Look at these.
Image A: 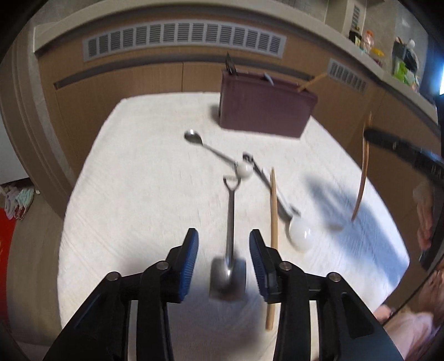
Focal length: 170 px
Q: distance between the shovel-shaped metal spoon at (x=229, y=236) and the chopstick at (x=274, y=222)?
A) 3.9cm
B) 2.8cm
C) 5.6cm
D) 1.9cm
C) 5.6cm
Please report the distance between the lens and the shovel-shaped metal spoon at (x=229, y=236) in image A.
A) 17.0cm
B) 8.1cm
A) 17.0cm
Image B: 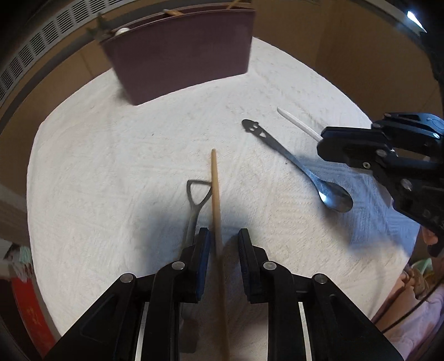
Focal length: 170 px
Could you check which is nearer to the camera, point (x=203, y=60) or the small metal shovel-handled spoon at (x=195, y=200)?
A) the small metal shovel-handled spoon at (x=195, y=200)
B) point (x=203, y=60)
A) the small metal shovel-handled spoon at (x=195, y=200)
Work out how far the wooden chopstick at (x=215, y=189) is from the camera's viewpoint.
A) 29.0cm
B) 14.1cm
B) 14.1cm
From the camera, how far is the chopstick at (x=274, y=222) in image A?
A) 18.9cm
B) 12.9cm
A) 18.9cm
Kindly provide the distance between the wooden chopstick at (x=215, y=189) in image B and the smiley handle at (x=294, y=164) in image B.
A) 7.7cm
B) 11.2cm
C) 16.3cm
A) 7.7cm
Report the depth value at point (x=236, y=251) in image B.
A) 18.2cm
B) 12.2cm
B) 12.2cm
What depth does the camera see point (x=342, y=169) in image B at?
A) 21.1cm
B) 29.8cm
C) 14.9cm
C) 14.9cm
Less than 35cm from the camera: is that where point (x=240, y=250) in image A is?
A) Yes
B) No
A) Yes
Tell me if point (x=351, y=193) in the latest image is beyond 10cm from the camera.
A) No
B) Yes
B) Yes
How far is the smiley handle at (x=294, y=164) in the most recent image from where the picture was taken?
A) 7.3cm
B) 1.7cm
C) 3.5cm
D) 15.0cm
D) 15.0cm
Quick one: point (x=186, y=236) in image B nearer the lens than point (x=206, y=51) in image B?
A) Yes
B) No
A) Yes
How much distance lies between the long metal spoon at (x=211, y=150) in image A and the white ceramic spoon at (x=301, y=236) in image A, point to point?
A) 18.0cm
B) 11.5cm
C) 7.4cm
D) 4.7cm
A) 18.0cm
